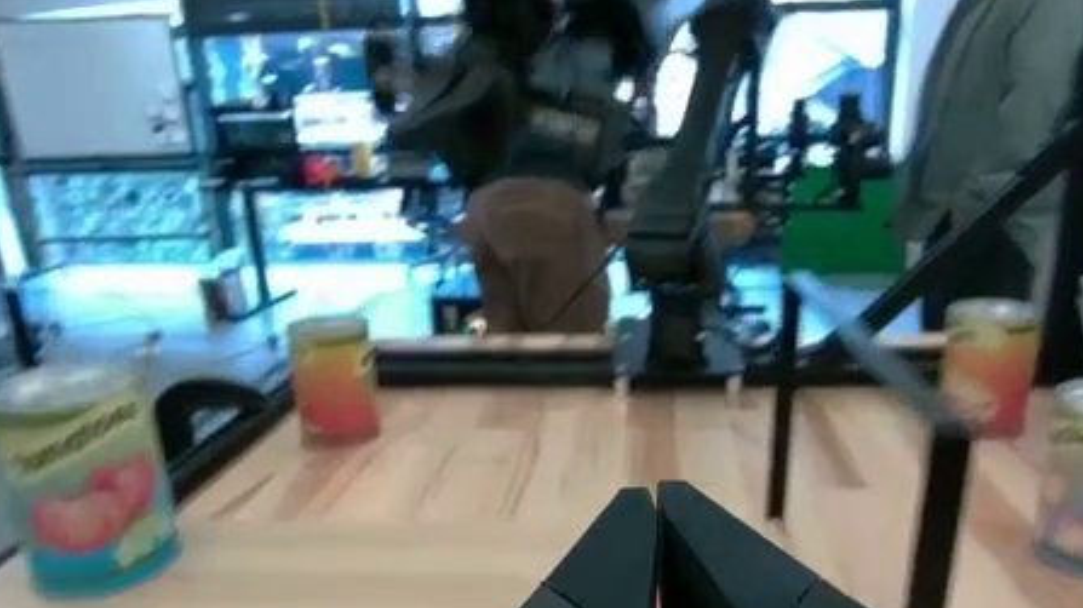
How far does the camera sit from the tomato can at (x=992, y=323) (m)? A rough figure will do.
0.60 metres.
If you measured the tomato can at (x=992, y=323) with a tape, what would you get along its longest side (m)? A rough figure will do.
0.11 metres.
